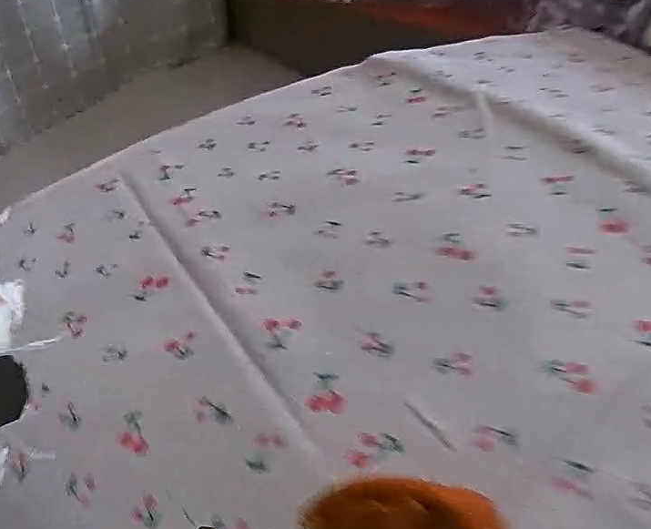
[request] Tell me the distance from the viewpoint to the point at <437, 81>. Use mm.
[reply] 354 mm
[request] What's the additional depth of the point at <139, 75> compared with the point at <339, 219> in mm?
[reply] 981 mm
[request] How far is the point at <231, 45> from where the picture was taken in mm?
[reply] 1311 mm
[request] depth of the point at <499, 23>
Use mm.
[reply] 540 mm
